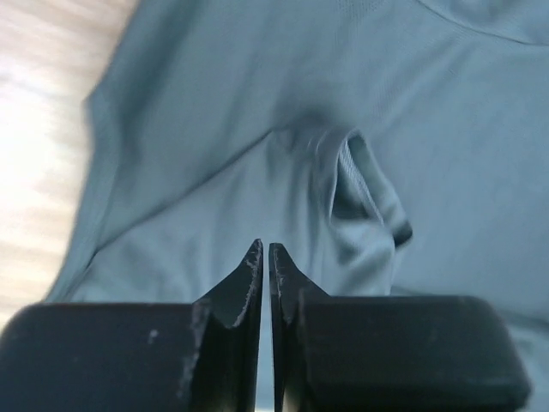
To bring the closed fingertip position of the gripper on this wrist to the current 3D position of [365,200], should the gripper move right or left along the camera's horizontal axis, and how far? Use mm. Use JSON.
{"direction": "right", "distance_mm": 58}

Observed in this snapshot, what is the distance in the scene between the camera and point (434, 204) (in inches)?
8.67

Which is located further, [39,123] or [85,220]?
[85,220]

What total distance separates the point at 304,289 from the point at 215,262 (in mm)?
111

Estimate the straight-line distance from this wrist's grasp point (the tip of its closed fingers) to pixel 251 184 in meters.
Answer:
0.05

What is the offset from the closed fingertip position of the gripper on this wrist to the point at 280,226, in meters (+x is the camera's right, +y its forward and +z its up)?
(0.007, 0.046, 0.008)

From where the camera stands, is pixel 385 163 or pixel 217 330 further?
pixel 385 163

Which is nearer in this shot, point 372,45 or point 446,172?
point 372,45

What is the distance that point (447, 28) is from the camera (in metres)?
0.18

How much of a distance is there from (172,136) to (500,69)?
19.0 cm

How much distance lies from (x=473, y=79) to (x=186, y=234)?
186 millimetres

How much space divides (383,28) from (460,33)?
0.153 feet

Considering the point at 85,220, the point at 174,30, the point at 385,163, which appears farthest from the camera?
the point at 385,163

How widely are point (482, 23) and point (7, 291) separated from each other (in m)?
0.29

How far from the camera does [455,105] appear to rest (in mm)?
197

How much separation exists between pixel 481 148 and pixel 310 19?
13.7 cm

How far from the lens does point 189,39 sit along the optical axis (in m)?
0.15

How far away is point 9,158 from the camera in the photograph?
150 mm

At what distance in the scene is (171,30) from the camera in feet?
0.48

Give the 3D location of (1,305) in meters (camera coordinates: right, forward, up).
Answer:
(-0.143, 0.174, -0.051)

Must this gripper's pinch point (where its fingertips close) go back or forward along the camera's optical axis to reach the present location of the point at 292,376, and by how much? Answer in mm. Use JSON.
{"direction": "back", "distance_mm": 94}

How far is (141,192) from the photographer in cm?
17.0

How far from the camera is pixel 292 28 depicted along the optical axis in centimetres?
15.9

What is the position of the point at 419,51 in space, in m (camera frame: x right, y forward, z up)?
(0.078, 0.179, 0.084)

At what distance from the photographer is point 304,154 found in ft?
0.60

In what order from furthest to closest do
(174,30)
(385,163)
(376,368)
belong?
1. (385,163)
2. (174,30)
3. (376,368)

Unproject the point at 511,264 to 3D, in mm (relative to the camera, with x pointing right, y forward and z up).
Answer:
(186, 262, -45)
